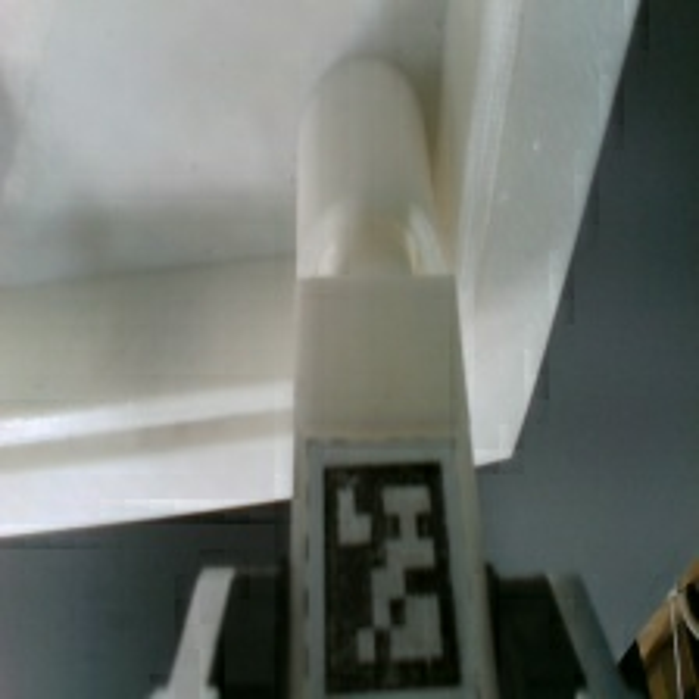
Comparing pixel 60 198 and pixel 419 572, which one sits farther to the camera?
pixel 60 198

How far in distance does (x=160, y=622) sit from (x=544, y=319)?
8.84 inches

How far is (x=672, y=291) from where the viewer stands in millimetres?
170

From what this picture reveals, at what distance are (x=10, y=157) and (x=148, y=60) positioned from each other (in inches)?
1.63

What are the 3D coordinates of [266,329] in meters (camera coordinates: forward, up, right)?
(0.141, 0.002, -0.025)

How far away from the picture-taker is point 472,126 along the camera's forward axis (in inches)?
3.76

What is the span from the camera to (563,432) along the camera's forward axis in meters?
0.21

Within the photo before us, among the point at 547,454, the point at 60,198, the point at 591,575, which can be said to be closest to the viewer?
the point at 60,198

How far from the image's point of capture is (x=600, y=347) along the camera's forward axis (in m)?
0.18

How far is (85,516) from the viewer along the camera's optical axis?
0.481 ft

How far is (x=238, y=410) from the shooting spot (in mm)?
136

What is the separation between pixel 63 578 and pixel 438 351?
8.68 inches

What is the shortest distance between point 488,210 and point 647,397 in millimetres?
132

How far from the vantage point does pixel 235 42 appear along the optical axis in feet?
0.38

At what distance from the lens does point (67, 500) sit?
5.61 inches

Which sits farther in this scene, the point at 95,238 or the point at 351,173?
the point at 95,238

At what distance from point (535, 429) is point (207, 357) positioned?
0.13 metres

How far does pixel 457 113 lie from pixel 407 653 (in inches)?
2.61

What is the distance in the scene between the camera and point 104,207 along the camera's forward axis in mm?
135

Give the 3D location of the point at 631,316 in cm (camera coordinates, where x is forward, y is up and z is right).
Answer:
(17.4, 0.5, 9.8)

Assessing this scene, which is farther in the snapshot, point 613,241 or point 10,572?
point 10,572

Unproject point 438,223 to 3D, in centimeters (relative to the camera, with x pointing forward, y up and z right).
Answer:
(12.6, 1.7, 2.2)

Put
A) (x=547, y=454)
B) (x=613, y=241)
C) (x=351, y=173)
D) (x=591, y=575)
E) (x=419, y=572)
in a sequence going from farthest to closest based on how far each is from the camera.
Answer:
(x=591, y=575), (x=547, y=454), (x=613, y=241), (x=351, y=173), (x=419, y=572)
